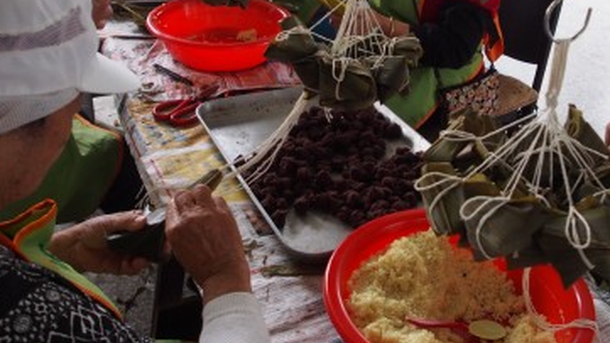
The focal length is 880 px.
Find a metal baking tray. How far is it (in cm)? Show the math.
Position in the image: (254, 130)
Endpoints: (223, 98), (347, 234)
Apparent size = √((347 - 223)² + (234 - 98)²) = 184 px
True size ≈ 33.3 cm
Depth = focal length × true size / apparent size = 880 × 33.3 / 184 = 159.3 cm
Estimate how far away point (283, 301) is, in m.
1.21
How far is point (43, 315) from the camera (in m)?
0.89
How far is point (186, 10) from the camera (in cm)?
207.1
